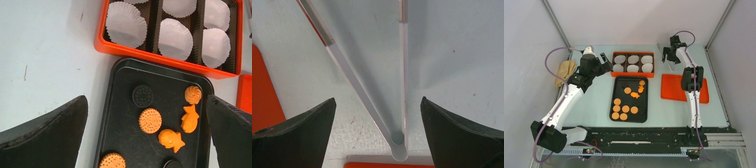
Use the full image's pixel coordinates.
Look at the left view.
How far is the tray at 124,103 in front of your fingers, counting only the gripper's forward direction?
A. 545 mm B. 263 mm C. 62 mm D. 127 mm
D

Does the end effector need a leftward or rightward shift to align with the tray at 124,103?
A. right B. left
B

